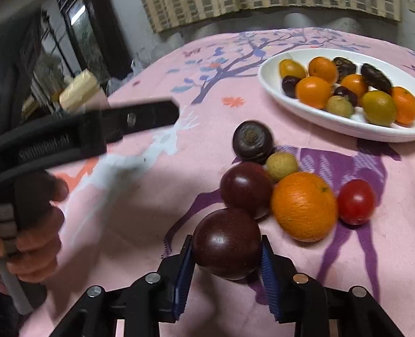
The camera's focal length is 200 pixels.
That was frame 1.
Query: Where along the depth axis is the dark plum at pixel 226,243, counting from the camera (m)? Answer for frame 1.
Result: Approximately 0.097 m.
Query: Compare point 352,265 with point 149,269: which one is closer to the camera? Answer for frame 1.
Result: The closer one is point 352,265.
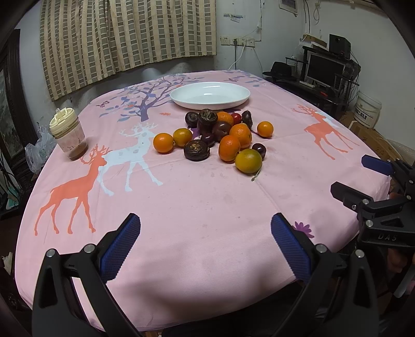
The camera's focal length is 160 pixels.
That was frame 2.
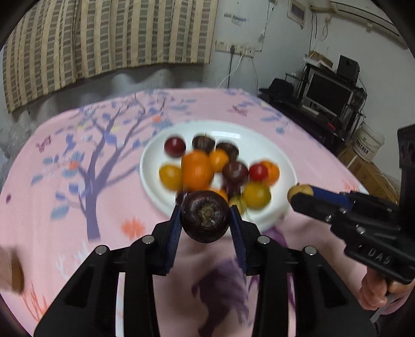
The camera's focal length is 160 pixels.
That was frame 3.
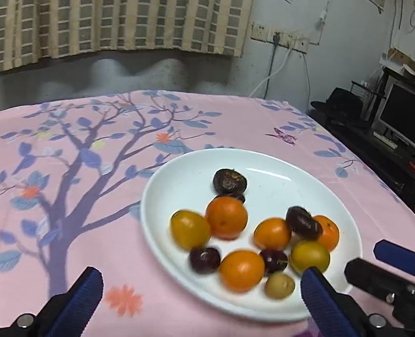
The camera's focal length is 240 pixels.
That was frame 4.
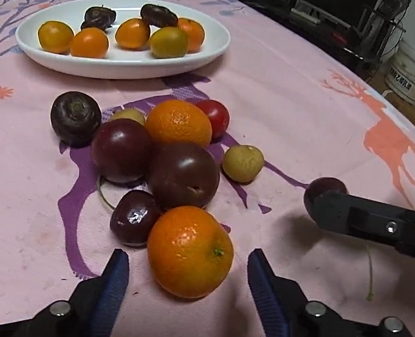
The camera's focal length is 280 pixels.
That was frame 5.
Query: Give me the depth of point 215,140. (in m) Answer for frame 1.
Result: Roughly 0.214 m from the viewpoint.
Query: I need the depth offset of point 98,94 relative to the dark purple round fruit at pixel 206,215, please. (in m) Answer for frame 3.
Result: It's 0.631 m farther away.
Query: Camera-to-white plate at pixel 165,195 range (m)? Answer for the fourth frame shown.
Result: Roughly 0.274 m.
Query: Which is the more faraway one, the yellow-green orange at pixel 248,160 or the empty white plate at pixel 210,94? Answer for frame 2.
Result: Farther: the empty white plate
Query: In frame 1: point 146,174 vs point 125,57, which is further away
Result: It's point 125,57.
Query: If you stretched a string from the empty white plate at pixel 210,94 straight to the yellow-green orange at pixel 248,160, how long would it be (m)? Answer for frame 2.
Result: Best guess: 0.387 m.
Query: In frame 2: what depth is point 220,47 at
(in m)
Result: Roughly 1.062 m from the viewpoint.
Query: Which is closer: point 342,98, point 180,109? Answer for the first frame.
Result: Point 342,98 is in front.
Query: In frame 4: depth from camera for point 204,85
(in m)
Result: 1.083 m or so.
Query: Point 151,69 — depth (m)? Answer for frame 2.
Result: Roughly 1.035 m from the viewpoint.
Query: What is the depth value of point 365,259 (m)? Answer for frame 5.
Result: Close to 0.166 m.
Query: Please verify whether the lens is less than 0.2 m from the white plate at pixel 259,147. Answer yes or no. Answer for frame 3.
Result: no
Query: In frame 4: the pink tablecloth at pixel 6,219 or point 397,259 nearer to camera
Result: It looks like point 397,259 is nearer.
